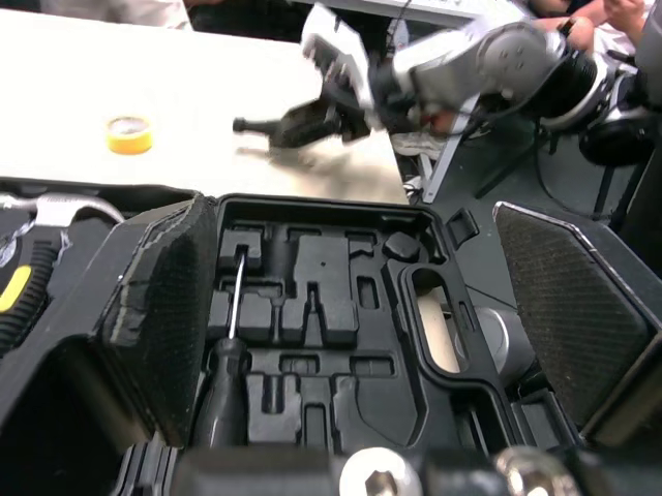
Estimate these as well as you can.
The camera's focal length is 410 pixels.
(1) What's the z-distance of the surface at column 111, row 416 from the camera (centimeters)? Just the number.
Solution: 6.1
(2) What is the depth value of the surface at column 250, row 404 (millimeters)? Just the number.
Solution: 221
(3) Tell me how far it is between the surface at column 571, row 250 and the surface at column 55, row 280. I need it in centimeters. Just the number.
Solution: 26.7
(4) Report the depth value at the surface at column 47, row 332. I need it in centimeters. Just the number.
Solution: 5.4
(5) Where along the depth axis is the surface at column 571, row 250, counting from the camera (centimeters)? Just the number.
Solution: 7.1
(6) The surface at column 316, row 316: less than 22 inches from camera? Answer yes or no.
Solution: Yes.
